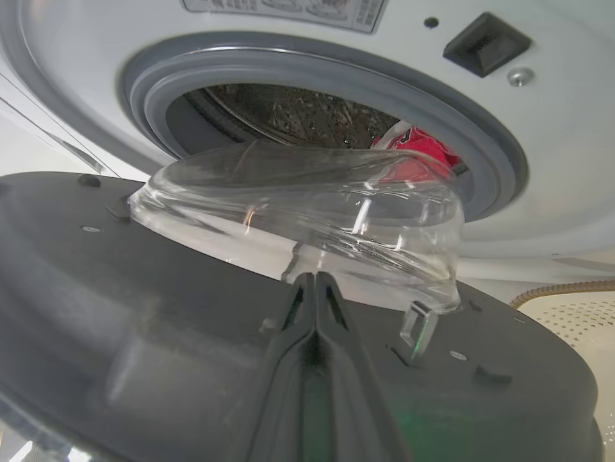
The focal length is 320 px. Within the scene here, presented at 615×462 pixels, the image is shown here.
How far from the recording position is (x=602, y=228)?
0.858ft

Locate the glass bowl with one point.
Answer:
(312,205)

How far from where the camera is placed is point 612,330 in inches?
14.67

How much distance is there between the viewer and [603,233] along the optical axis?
10.53 inches

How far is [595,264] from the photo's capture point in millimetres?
332

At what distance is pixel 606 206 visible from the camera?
0.231 metres

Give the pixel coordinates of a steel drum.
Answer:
(293,111)

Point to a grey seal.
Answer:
(343,70)
